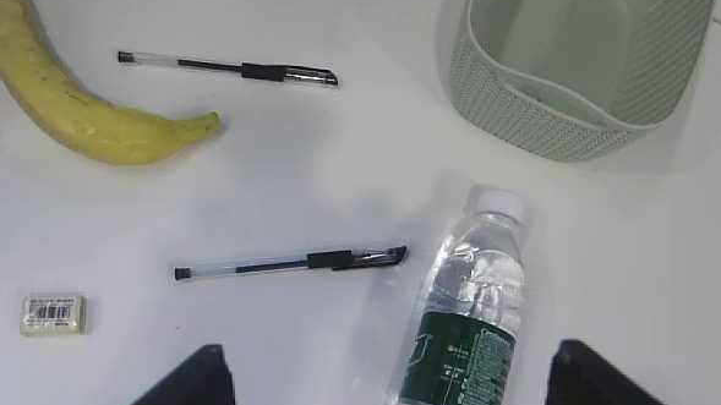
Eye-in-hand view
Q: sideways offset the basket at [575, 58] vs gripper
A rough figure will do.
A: That's 16 centimeters to the right.
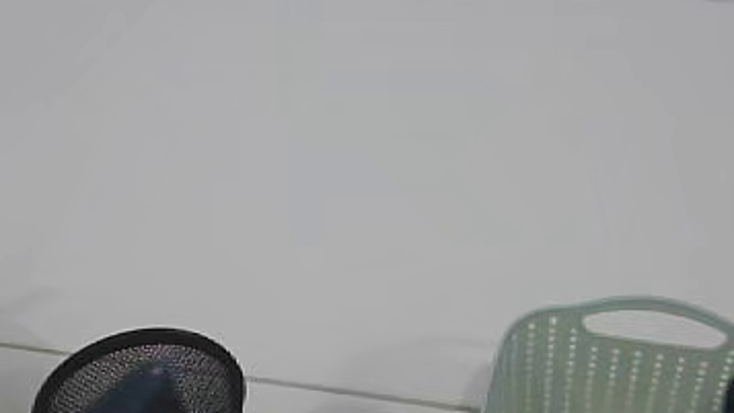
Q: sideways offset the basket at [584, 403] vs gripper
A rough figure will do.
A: That's 8 centimeters to the right.
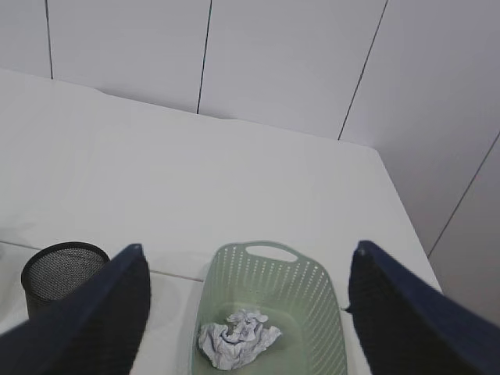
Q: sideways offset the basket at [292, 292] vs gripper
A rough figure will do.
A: That's 6 centimeters to the right.
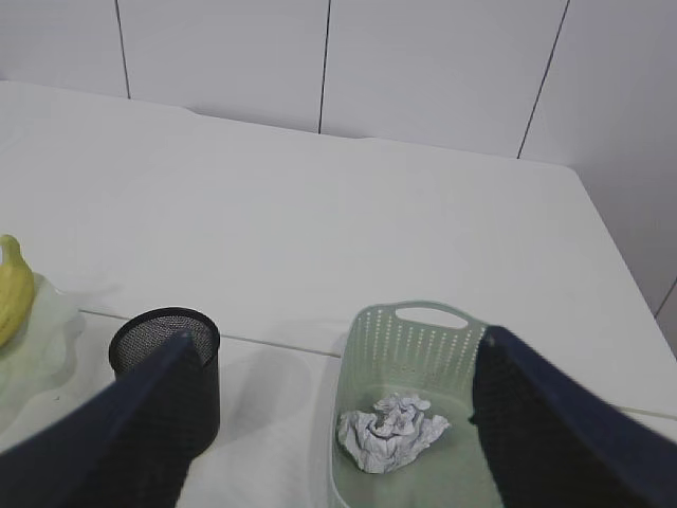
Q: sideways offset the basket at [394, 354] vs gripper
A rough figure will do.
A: That's 6 centimeters to the right.
